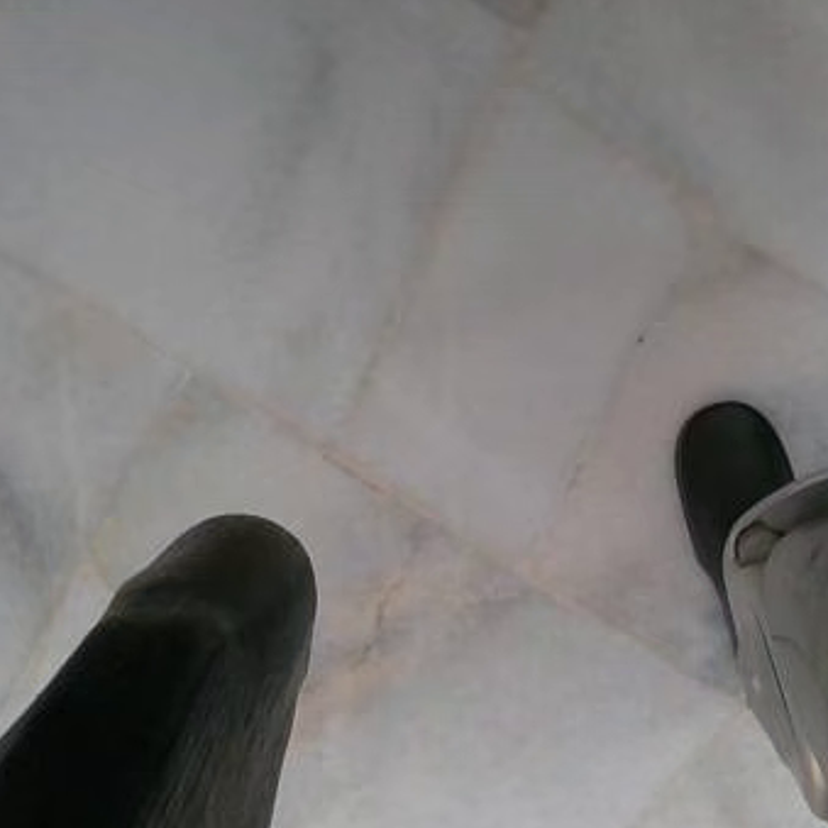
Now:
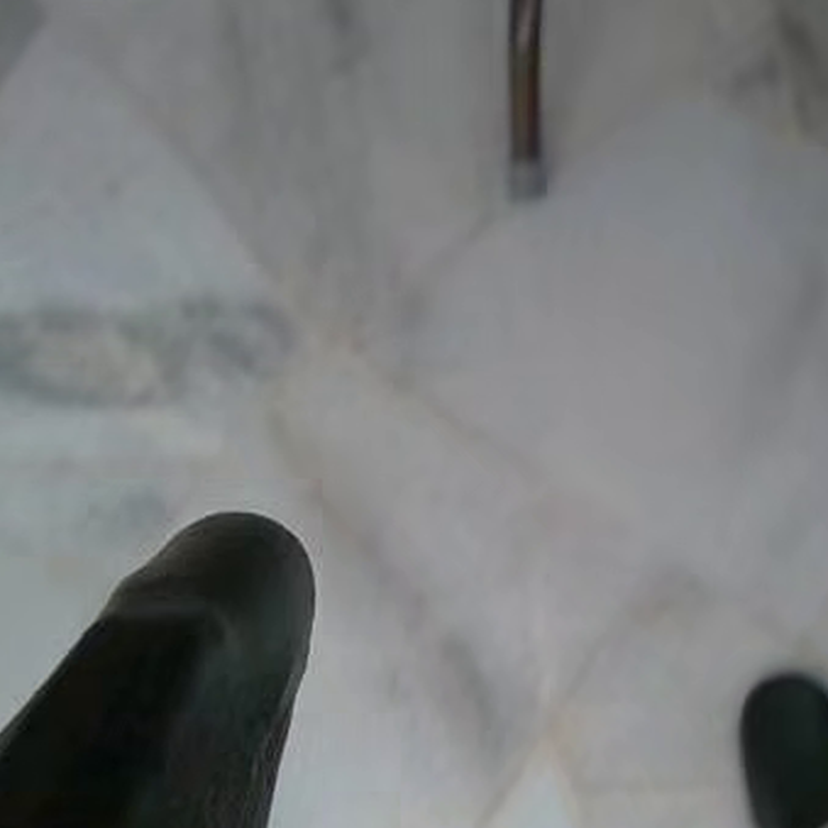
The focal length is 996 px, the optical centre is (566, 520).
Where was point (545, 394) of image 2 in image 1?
[51, 198]
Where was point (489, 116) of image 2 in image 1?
out of view
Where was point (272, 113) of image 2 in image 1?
out of view
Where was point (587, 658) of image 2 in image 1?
[119, 472]
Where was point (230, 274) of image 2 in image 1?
out of view
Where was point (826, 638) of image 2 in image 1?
[352, 440]
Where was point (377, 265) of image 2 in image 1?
out of view
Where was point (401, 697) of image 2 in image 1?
out of view
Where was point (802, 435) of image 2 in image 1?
[317, 231]
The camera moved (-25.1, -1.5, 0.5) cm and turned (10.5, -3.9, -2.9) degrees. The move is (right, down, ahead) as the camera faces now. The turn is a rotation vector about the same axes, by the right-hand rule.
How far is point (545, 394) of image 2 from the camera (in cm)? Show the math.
Same point in image 1: (51, 198)
Lens distortion: small
Corrected for the turn = (51, 198) rotated by (-10.5, 3.9, 2.9) degrees = (165, 375)
Parallax in x = 165 - 545 = -380 px
Pixels from centre = 165 - 566 = -401 px
Depth = (focal length × move right - pixels from centre × move ahead) / parallax = (996 × (-25.1) - (-401) × 0.5) / (-380) = (-24999.6 - (-200.5)) / (-380) = -24799.1 / (-380) = 65.3 cm
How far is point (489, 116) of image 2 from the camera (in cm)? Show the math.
Same point in image 1: out of view, so can't triangulate
Estimated depth ≈ 66.5 cm
